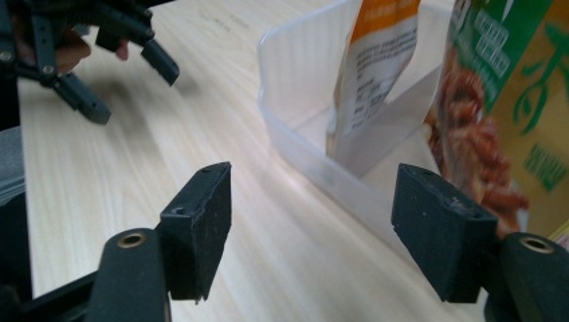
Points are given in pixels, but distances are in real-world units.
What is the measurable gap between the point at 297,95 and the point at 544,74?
18.2 centimetres

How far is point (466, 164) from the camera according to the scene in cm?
15.0

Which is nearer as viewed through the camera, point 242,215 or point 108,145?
point 242,215

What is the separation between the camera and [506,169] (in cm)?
12.1

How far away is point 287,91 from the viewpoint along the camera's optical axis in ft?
0.825

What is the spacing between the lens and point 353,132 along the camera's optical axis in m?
0.192

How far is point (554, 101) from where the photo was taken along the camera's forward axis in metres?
0.098

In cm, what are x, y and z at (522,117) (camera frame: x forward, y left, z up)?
(11.1, -9.1, 1.7)

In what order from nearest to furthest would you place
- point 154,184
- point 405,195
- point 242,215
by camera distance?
point 405,195 → point 242,215 → point 154,184

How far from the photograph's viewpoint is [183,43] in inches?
15.48

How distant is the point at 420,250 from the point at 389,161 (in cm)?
17.0

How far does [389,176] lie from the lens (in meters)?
0.234

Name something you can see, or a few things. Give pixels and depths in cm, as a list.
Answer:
- orange-and-white pouch (372, 74): 17.3 cm
- container wall (302, 157): 21.4 cm
- green pouch (499, 101): 12.2 cm

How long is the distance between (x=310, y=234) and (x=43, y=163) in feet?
0.803

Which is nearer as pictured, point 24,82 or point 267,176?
point 267,176

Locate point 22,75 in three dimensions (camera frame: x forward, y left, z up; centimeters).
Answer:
(20.4, 18.5, 6.0)

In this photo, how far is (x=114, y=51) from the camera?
0.287 meters

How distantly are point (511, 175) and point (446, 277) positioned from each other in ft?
0.242
